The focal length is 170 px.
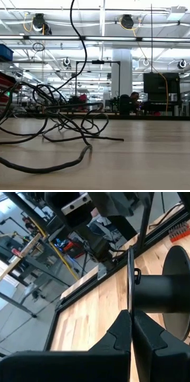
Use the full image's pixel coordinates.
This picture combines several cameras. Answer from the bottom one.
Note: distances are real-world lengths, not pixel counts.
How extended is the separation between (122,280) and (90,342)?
244mm

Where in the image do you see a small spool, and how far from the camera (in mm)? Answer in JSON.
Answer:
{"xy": [161, 292], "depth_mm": 118}

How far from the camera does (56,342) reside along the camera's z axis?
705 mm

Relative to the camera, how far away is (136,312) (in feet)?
0.318

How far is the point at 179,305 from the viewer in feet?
0.386

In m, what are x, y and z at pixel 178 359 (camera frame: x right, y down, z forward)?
(0.023, 0.020, 0.044)

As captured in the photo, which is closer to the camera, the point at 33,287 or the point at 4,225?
the point at 33,287

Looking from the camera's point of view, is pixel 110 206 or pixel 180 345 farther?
pixel 110 206

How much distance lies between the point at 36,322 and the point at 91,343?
10.005 feet

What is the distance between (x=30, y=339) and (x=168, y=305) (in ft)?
10.456

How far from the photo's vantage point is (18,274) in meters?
3.722

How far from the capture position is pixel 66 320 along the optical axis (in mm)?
763

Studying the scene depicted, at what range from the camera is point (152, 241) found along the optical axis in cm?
61.6

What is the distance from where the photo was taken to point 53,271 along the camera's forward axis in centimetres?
327.0

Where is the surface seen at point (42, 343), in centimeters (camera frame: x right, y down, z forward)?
(-75.5, 82.7, 258.2)

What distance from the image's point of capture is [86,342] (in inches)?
21.96

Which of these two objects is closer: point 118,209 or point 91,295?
point 118,209

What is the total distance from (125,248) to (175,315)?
66.8 centimetres
